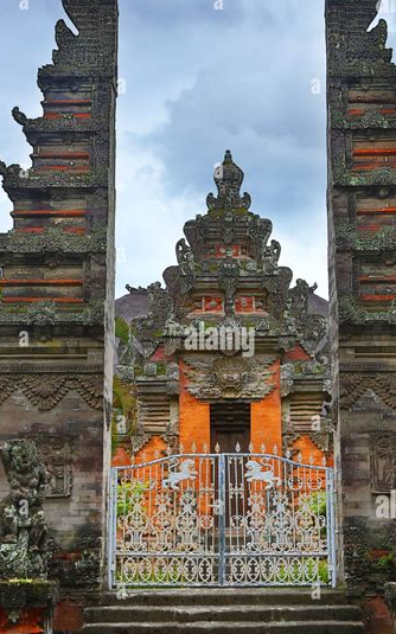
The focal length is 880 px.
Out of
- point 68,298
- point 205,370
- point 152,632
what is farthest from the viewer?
point 205,370

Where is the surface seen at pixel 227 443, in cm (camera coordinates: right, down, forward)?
(66, 290, 1990)

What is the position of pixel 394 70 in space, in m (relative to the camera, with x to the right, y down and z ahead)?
(2.89, -3.62, 13.06)

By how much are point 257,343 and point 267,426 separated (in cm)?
189

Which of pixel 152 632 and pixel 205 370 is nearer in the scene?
pixel 152 632

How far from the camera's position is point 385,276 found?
12129mm

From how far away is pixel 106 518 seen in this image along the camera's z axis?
11.6 m

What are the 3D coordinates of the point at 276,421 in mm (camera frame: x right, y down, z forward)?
(1768, 2338, 19514)

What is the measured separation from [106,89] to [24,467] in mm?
5895

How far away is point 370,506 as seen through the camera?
11142mm

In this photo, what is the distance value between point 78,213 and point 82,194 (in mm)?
280

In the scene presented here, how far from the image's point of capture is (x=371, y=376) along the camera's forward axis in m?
11.6

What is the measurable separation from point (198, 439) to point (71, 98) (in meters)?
8.71

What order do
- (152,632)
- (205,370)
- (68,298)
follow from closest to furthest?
(152,632), (68,298), (205,370)

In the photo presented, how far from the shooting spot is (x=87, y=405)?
38.3 feet

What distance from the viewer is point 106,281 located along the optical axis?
12.3 m

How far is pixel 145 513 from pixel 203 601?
5.00ft

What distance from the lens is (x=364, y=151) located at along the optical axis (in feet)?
42.0

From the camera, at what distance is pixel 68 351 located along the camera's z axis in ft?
39.0

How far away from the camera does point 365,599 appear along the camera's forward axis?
1080cm

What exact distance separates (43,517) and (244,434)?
10.1m

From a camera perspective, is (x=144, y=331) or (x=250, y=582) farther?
(x=144, y=331)

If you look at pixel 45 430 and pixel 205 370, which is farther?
pixel 205 370
